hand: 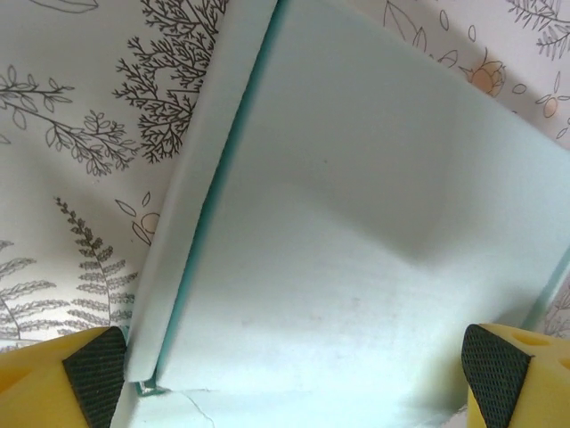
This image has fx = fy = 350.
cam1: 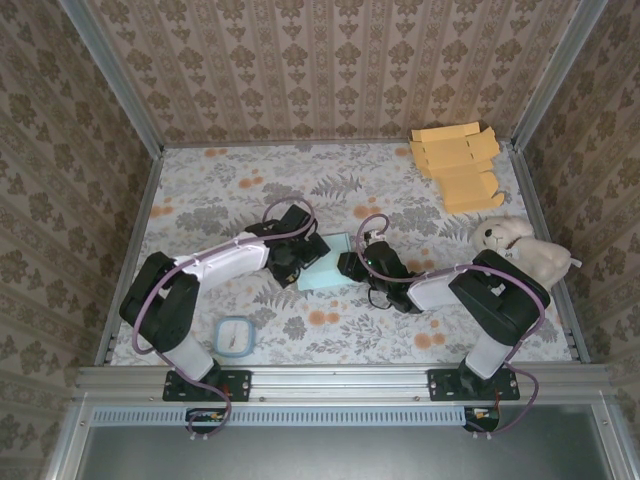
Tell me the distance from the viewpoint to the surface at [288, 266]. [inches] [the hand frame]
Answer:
3.7
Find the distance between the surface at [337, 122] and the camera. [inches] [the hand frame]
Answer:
3.5
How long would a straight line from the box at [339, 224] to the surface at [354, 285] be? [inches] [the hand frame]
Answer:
0.8
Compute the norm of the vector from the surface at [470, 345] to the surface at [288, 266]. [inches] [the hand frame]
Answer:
2.0
